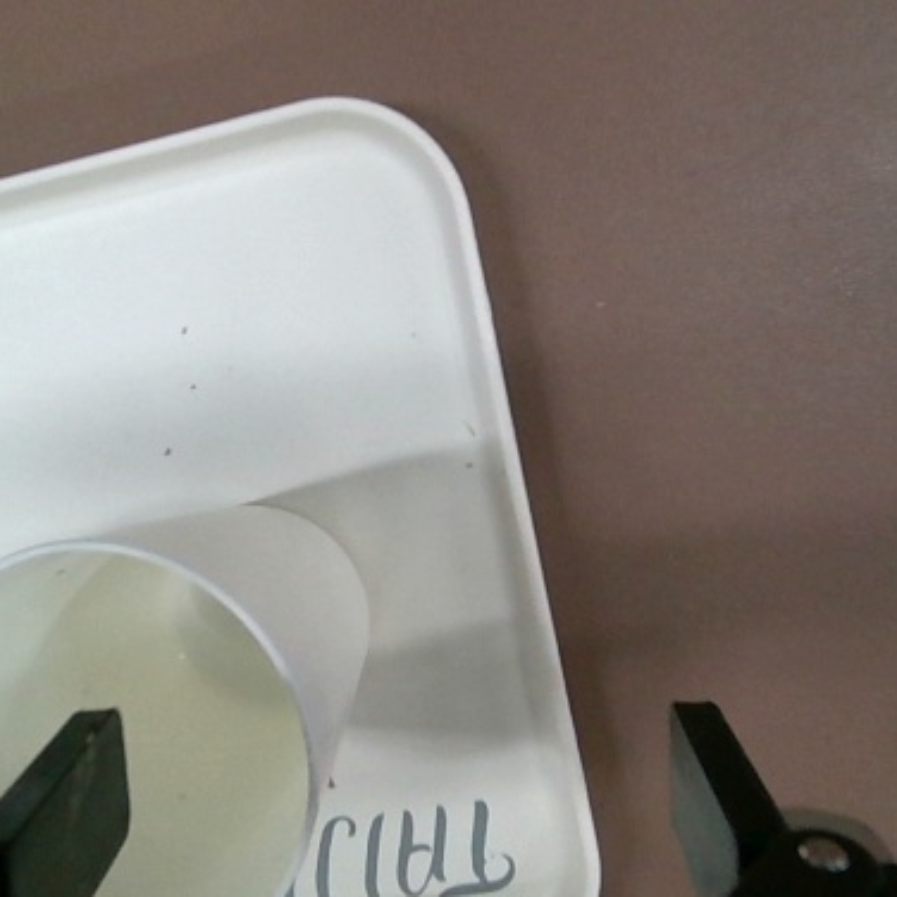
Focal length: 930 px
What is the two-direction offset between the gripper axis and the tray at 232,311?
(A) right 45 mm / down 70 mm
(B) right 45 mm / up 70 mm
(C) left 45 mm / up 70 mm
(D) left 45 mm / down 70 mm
C

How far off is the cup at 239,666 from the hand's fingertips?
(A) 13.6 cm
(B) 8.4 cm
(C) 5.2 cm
B

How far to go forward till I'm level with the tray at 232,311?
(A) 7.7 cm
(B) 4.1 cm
A

